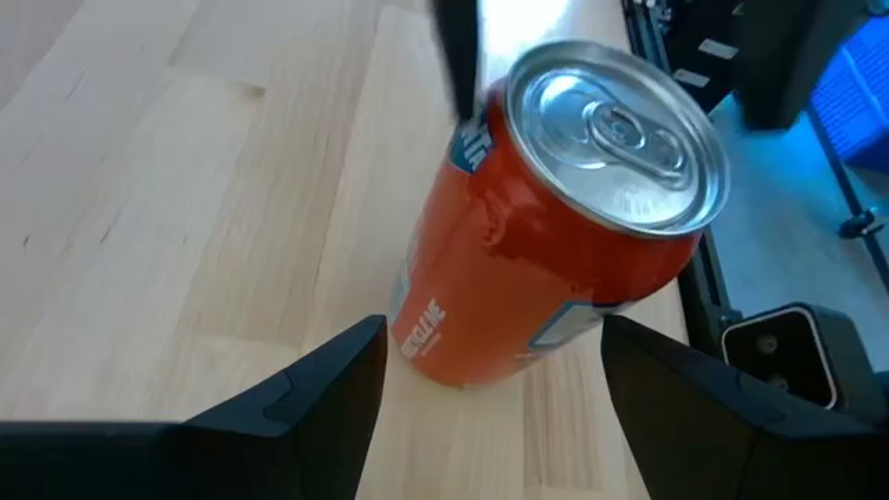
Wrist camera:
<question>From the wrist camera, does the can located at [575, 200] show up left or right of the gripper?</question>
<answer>right</answer>
